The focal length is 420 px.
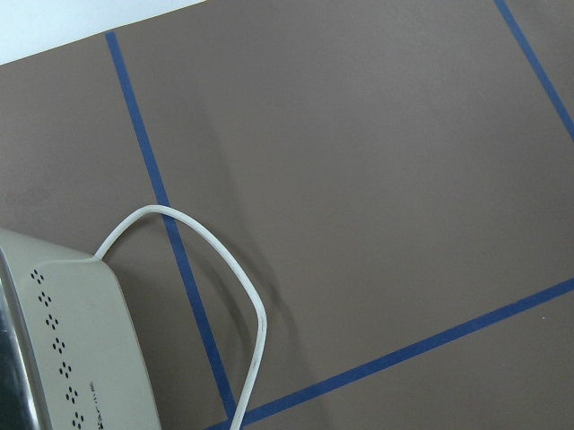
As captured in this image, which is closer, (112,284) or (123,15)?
(112,284)

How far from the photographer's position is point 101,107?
409 millimetres

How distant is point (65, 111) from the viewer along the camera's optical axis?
0.41 metres

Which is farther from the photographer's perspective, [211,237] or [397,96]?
[397,96]

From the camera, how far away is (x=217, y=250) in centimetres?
36.4

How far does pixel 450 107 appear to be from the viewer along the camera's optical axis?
1.362 ft

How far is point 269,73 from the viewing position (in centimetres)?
42.0

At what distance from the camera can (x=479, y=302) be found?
37.5cm

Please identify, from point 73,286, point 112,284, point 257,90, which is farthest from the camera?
point 257,90

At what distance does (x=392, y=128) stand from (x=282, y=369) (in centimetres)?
24.9

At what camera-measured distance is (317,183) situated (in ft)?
1.30

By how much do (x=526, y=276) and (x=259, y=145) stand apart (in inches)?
10.89

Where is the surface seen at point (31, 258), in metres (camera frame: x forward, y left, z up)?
(0.235, 0.144, -0.024)

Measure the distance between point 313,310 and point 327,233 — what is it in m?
0.07

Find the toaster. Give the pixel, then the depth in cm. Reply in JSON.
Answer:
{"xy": [55, 340], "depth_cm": 22.0}

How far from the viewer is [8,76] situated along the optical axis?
415 mm

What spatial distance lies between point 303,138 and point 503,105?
204 millimetres

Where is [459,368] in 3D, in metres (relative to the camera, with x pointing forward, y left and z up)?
(0.363, -0.151, -0.133)
